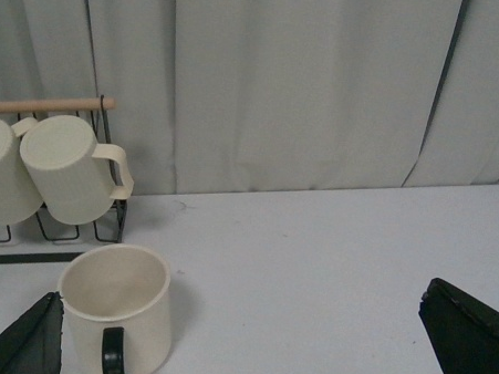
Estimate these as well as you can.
Aligning the TCP with the cup at x=113, y=289 requires a shift to the left.
In the pointing direction, the distance still to close between the jaws and the cup at x=113, y=289 is 25.2cm.
